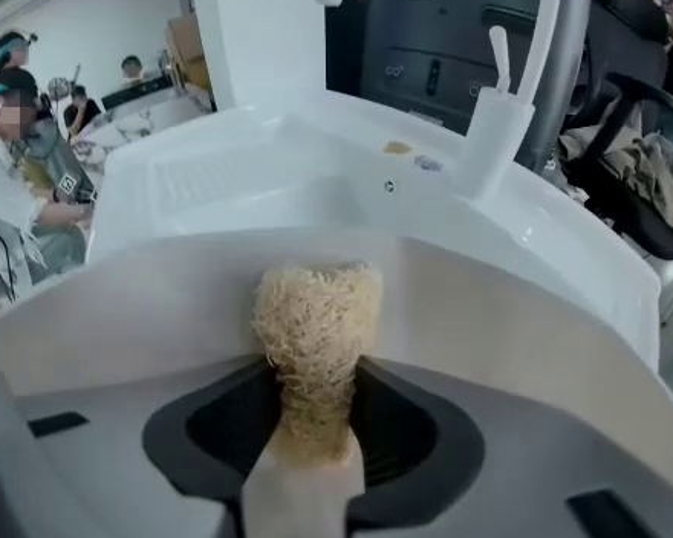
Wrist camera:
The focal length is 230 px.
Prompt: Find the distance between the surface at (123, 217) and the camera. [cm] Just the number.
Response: 20

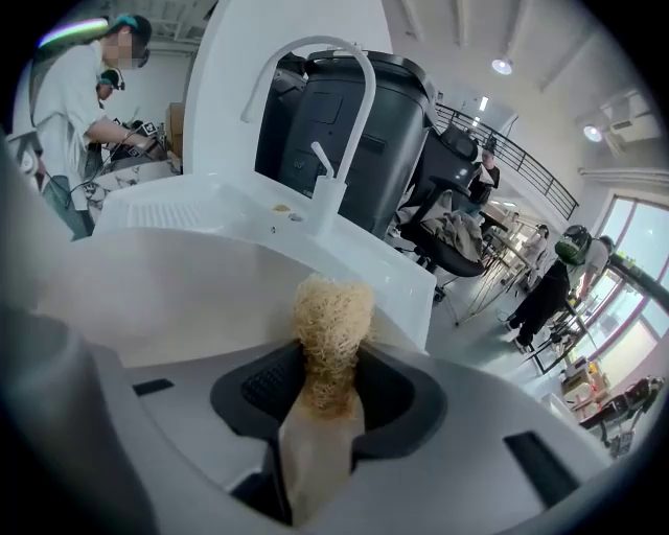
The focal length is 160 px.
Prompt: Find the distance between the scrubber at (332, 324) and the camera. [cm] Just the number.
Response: 9

